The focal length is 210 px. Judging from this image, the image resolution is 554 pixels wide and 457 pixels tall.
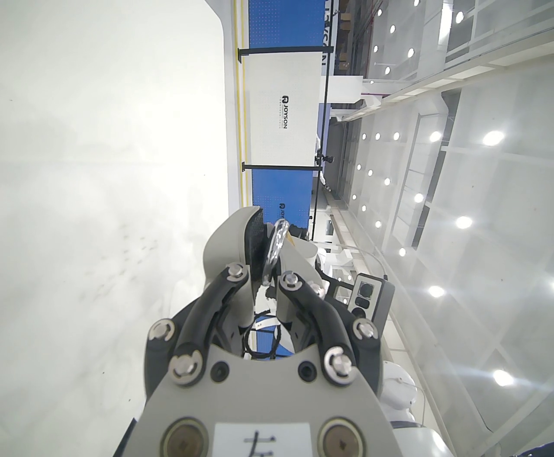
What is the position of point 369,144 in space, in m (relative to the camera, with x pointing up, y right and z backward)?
(2.802, 3.337, -6.844)

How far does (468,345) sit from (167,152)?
5588 millimetres

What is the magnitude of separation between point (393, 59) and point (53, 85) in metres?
7.172

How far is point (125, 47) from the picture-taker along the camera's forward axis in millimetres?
204

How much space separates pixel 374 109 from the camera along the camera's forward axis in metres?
6.082

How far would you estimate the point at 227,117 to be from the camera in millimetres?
2357

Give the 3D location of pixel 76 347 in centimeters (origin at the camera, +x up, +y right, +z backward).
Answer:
(-11.6, -18.8, -18.7)

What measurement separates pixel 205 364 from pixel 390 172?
7074 millimetres

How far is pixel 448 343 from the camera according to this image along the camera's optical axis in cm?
395.6

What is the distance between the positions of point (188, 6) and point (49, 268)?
1.347 ft

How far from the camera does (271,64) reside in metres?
2.428

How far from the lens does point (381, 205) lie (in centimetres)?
625.7

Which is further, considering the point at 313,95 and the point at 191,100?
the point at 313,95

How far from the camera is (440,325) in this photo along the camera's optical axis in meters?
4.176

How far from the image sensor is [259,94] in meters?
2.604

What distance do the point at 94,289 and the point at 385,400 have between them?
62.2 cm

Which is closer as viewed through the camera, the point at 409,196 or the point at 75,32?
the point at 75,32

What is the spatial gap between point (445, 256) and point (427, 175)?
1.941 m

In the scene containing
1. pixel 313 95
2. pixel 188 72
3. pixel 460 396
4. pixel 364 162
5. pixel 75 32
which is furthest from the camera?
pixel 364 162

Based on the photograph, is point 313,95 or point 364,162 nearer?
point 313,95

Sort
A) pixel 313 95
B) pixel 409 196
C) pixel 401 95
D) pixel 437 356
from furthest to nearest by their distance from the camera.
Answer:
pixel 409 196, pixel 401 95, pixel 437 356, pixel 313 95

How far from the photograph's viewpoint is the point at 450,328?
3.956 meters

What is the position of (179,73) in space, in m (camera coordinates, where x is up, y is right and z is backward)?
(0.238, -0.140, -0.307)
